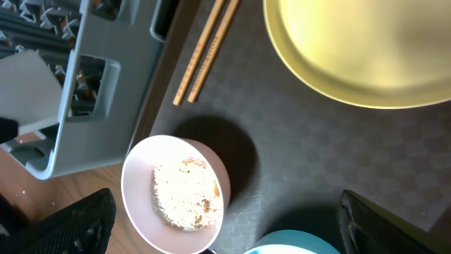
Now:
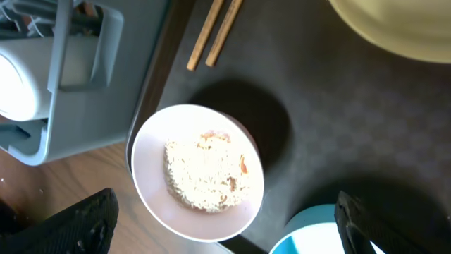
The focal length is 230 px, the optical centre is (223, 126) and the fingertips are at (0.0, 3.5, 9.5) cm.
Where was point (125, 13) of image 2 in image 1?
[122, 62]
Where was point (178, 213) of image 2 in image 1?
[160, 230]
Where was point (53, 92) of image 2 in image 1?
[60, 122]
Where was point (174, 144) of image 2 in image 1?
[161, 168]
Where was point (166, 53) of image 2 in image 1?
[157, 90]
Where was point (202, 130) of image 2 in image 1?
[183, 157]
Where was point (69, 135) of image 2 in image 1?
[72, 156]
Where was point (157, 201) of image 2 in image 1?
[142, 218]
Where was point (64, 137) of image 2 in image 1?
[69, 157]
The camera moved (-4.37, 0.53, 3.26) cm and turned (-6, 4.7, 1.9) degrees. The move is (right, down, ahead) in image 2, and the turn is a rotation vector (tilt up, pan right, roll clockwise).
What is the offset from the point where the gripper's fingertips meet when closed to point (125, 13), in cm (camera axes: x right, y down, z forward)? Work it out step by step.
Same point in image 1: (122, 62)
Lens distortion: small
With the camera's turn undone = (122, 62) rotated by (6, -4.7, -1.9) degrees = (92, 36)
Parallax in x = 92 - 125 = -33 px
Pixels from centre = 92 - 223 = -131 px
Depth = (focal length · move right - pixels from centre · move ahead) / parallax = (230 · (-4.37) - (-131) · 3.26) / (-33) = (-1005.1 - (-427.06)) / (-33) = -578.04 / (-33) = 17.5 cm
Right of the camera ≈ -7.6 cm
Down from the camera ≈ -8.7 cm
Offset = (right, down, depth) - fingertips = (-7.6, -8.7, 17.5) - (0.0, 3.5, 9.5) = (-7.6, -12.2, 8.0) cm
Between the fingers? no
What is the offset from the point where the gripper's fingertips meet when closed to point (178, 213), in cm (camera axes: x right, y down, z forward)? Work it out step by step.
Same point in image 1: (160, 230)
Lens distortion: small
With the camera's turn undone = (160, 230) rotated by (6, -4.7, -1.9) degrees = (145, 207)
Parallax in x = 145 - 178 = -33 px
Pixels from centre = 145 - 223 = -78 px
Depth = (focal length · move right - pixels from centre · move ahead) / parallax = (230 · (-4.37) - (-78) · 3.26) / (-33) = (-1005.1 - (-254.28)) / (-33) = -750.82 / (-33) = 22.8 cm
Right of the camera = (x - centre x) · depth / focal length = (178 - 223) · 22.8 / 230 = -4.5 cm
Down from the camera = (y - centre y) · depth / focal length = (213 - 126) · 22.8 / 230 = 8.6 cm
Offset = (right, down, depth) - fingertips = (-4.5, 8.6, 22.8) - (0.0, 3.5, 9.5) = (-4.5, 5.1, 13.3) cm
Between the fingers? no
